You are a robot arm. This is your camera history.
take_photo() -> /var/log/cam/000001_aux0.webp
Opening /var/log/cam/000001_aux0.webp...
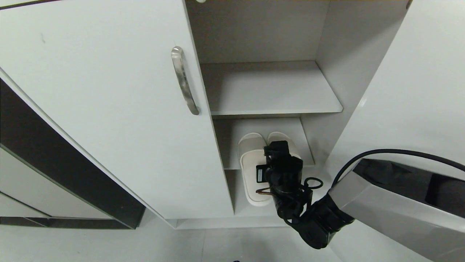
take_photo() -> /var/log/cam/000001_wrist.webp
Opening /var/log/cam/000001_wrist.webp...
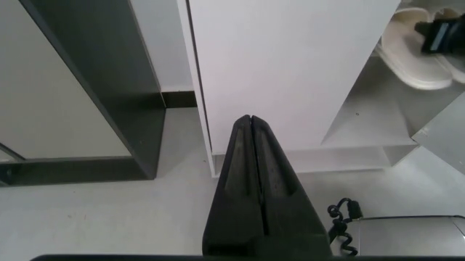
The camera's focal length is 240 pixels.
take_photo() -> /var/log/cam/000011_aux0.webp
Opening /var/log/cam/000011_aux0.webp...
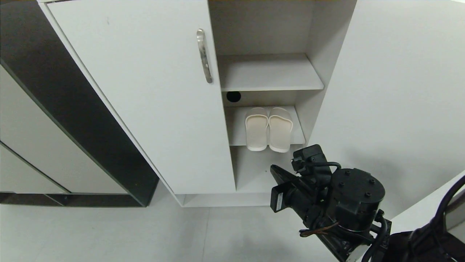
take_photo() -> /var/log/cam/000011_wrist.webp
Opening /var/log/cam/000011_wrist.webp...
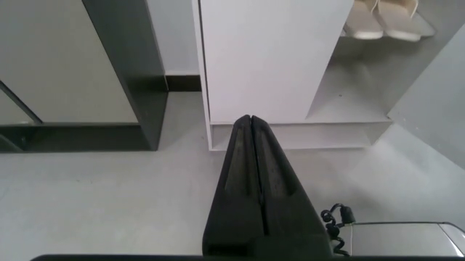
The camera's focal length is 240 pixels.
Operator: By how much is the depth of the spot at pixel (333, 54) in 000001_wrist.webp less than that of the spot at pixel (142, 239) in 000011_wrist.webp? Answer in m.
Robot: 0.215 meters.
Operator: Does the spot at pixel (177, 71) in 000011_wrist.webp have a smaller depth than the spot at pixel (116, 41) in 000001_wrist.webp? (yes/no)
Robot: No.
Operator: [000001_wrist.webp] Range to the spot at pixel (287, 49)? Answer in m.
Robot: Approximately 0.285 meters.
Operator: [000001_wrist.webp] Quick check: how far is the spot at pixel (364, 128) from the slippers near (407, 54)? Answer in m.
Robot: Approximately 0.166 meters.
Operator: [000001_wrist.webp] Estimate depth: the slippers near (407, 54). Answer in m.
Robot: Approximately 0.383 meters.
